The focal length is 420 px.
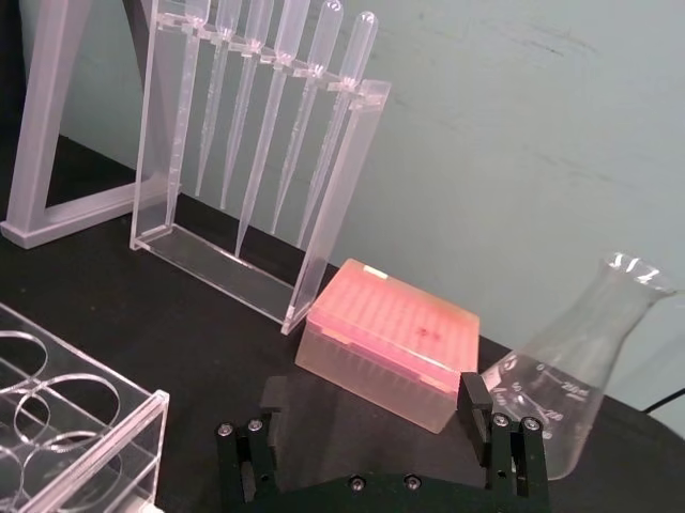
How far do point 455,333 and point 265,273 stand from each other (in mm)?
167

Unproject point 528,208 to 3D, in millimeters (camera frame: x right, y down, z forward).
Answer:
(295, -77, 666)

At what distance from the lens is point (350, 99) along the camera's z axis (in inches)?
10.14

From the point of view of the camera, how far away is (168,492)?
203mm

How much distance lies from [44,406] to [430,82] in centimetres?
60.0

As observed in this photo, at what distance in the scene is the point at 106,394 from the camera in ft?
0.77

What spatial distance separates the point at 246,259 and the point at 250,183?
0.364ft

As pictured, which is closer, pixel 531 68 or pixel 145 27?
pixel 145 27

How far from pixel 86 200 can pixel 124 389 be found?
0.27m

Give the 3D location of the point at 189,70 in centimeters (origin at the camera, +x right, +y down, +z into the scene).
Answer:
(-10.6, -13.1, 29.2)

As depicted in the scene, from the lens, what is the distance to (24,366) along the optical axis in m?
0.23

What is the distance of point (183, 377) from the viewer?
10.28 inches

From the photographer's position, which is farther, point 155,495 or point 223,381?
point 223,381

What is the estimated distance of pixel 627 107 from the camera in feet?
1.85

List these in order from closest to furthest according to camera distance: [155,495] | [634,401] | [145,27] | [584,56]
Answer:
1. [155,495]
2. [145,27]
3. [584,56]
4. [634,401]

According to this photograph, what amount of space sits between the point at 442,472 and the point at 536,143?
0.52 m

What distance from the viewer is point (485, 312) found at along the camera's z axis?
0.78 meters

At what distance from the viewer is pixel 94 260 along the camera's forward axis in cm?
32.7

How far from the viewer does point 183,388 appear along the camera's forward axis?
0.25 meters

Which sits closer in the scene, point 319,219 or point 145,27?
point 319,219

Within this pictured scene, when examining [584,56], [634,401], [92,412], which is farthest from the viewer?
[634,401]

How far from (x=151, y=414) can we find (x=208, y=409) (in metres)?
0.10

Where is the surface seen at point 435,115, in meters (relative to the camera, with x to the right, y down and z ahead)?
(0.142, -0.216, 0.640)
